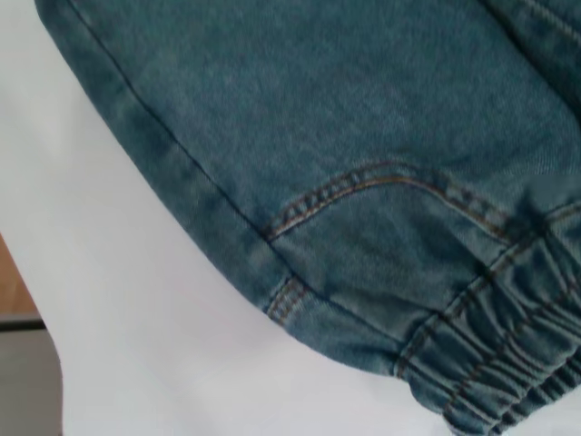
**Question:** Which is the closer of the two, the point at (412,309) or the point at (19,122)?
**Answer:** the point at (412,309)

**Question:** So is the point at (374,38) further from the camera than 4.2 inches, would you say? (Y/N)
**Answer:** Y

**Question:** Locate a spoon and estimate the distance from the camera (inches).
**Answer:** This image doesn't seem to have a spoon in it.

